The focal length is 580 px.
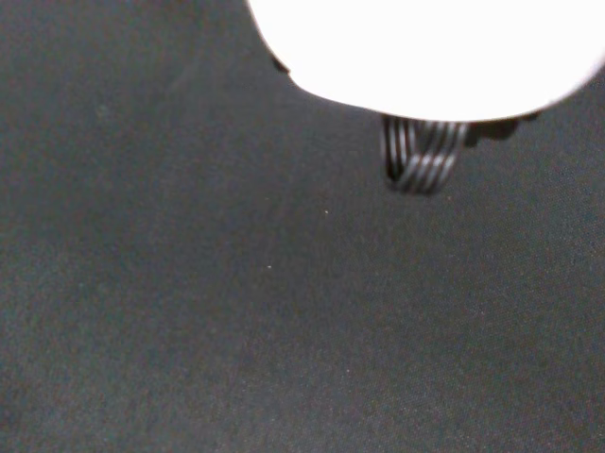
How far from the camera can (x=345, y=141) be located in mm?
212

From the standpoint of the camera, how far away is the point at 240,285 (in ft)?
0.678

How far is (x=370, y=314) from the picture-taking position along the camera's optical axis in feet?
0.650

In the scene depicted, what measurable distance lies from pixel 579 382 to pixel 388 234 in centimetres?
7.6

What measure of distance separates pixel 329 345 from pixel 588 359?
8.3 centimetres

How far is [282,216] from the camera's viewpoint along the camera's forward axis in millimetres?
210

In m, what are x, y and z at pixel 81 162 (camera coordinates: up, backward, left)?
(0.025, -0.226, 0.086)

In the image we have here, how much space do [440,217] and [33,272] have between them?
0.497 ft

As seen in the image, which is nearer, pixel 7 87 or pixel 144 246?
pixel 144 246

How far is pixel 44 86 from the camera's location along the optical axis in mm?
235

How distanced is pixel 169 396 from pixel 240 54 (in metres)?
0.131

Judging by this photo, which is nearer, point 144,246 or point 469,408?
point 469,408

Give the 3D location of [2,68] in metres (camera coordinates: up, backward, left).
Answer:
(0.065, -0.239, 0.124)

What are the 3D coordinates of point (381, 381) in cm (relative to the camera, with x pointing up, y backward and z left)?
(-5.2, -19.3, -2.6)

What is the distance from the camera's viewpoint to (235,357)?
0.201 m

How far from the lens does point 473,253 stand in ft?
0.649

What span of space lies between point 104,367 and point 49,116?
0.334ft

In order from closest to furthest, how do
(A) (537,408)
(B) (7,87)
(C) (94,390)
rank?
1. (A) (537,408)
2. (C) (94,390)
3. (B) (7,87)

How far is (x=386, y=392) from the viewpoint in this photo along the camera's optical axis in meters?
0.192

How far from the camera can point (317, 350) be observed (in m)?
0.198

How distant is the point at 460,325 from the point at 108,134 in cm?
15.0

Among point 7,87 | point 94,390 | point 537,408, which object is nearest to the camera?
point 537,408

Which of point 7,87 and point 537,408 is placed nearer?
point 537,408
